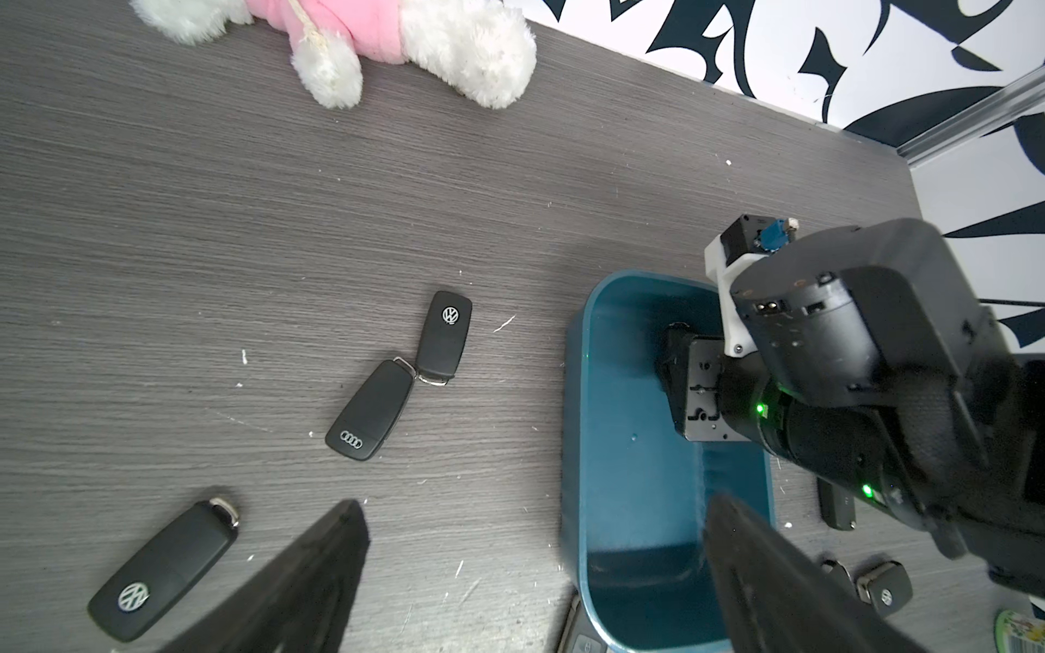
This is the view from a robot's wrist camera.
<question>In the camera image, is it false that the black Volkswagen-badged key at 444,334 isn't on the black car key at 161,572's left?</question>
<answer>no</answer>
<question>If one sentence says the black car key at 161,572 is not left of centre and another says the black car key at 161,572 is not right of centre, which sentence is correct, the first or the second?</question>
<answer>the second</answer>
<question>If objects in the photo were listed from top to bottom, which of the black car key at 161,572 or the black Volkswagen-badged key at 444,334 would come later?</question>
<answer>the black car key</answer>
